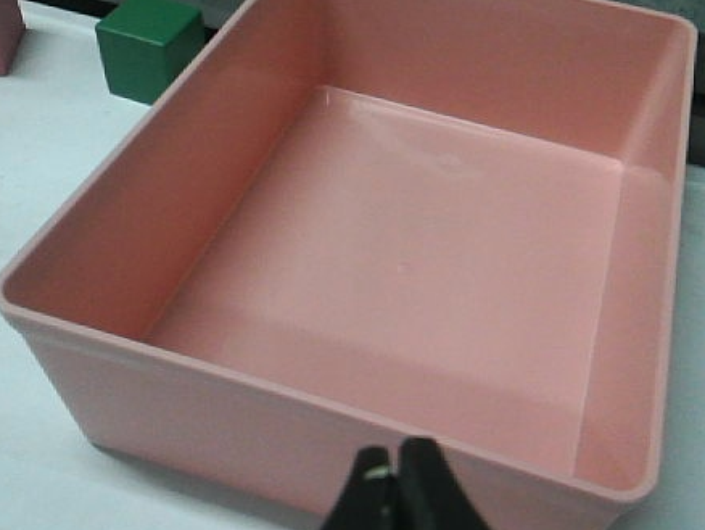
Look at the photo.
Which is further into the scene, the point at column 248, row 89 or the point at column 308, row 132? Answer: the point at column 308, row 132
Depth difference? the point at column 520, row 105 vs. the point at column 163, row 379. Answer in meters. Answer: 0.231 m
If I'm looking through this camera, how far away is the point at column 332, row 20, in meters? Answer: 0.517 m
